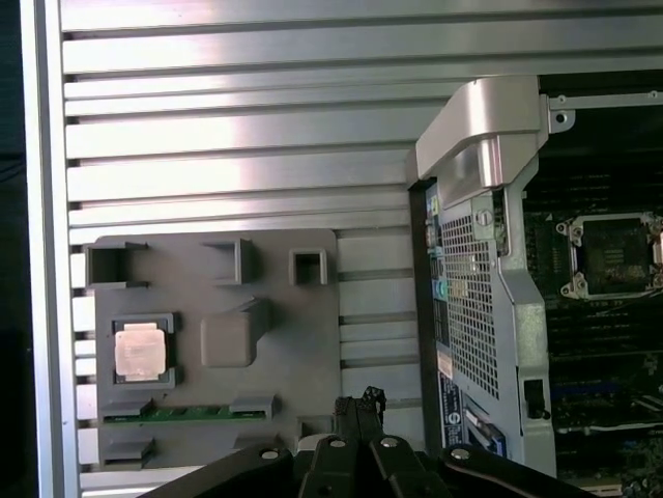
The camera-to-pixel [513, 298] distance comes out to 21.2 cm.
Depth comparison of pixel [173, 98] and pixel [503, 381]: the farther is pixel [173, 98].
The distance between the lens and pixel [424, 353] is 35.9 cm.
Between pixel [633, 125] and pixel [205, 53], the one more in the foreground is pixel [633, 125].
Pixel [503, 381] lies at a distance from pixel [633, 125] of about 19.0 cm.
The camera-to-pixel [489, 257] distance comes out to 23.6 cm.
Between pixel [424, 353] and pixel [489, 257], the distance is 15.0 cm.
